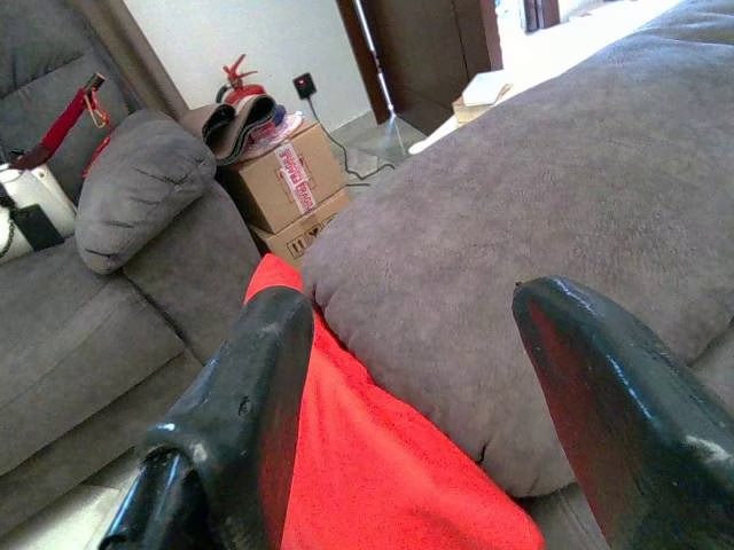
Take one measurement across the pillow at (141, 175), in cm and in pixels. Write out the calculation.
True span ≈ 24.9 cm
Endpoints: (76, 235), (188, 134)
Apparent span = √((188 - 76)² + (235 - 134)²) = 151 px
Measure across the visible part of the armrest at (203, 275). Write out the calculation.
True span ≈ 21.2 cm
Endpoints: (163, 314), (248, 234)
Apparent span = √((248 - 163)² + (314 - 234)²) = 117 px
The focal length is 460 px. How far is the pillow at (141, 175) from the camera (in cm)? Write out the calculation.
Depth = focal length · true span / apparent span = 460 · 24.9 / 151 = 75.9 cm
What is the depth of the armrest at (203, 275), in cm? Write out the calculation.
Depth = focal length · true span / apparent span = 460 · 21.2 / 117 = 83.4 cm
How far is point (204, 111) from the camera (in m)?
0.946
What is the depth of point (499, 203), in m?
0.311
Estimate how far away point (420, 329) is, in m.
0.286
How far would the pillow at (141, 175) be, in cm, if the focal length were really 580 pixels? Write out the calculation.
Depth = focal length · true span / apparent span = 580 · 24.9 / 151 = 95.6 cm
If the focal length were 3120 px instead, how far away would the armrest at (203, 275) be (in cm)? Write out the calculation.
Depth = focal length · true span / apparent span = 3120 · 21.2 / 117 = 565.3 cm
